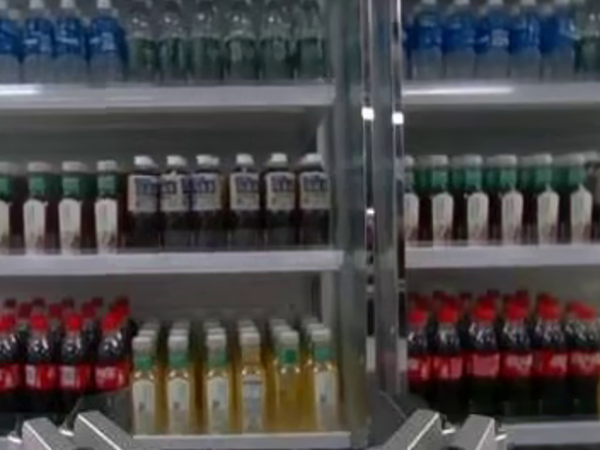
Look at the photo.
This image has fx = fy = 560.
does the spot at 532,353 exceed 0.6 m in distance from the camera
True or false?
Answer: true
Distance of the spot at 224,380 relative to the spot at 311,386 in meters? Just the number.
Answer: 0.18
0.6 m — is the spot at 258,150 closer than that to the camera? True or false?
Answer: false
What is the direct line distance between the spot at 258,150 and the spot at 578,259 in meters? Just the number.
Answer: 0.75
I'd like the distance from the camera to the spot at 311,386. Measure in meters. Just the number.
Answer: 1.13
